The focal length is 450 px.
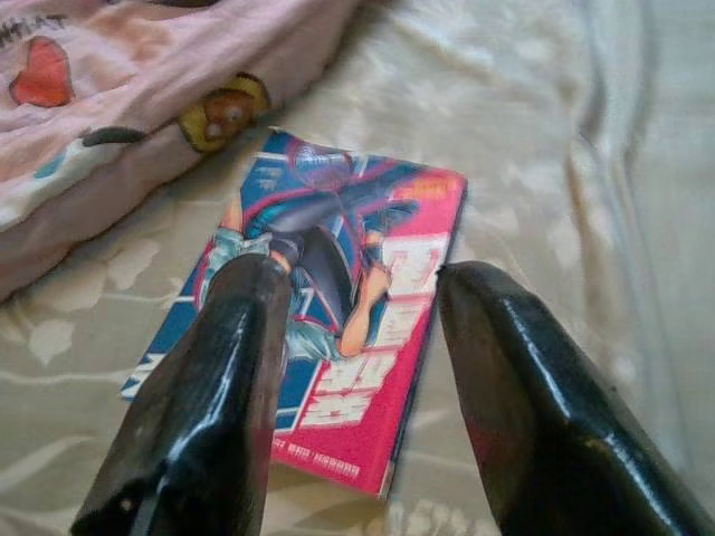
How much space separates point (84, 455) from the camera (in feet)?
0.81

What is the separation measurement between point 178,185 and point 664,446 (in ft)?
1.09

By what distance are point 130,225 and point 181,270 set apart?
0.196ft

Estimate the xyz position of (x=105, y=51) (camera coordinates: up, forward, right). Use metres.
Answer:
(0.192, 0.398, -0.222)

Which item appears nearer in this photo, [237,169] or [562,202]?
[562,202]

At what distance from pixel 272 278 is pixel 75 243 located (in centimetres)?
27.7

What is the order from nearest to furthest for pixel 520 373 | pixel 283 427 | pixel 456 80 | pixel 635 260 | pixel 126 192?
pixel 520 373, pixel 283 427, pixel 635 260, pixel 126 192, pixel 456 80

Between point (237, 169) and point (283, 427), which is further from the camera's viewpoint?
point (237, 169)

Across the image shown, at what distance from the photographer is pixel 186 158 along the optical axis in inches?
12.62

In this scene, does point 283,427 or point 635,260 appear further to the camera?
point 635,260

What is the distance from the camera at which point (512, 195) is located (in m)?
0.29

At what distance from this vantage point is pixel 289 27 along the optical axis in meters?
0.34

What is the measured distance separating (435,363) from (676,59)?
317 mm

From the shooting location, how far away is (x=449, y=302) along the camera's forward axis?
9.8cm

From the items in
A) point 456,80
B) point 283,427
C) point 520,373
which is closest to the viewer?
point 520,373

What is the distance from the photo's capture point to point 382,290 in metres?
0.26

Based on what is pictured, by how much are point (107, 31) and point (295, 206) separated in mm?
281

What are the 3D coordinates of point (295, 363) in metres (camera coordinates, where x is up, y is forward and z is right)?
(-0.054, 0.245, -0.032)

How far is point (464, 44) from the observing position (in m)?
0.38

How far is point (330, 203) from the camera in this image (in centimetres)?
30.0

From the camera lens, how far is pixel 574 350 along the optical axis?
6.6 cm

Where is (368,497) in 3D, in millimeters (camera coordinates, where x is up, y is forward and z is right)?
(-112, 213, 7)

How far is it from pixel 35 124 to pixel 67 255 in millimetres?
132
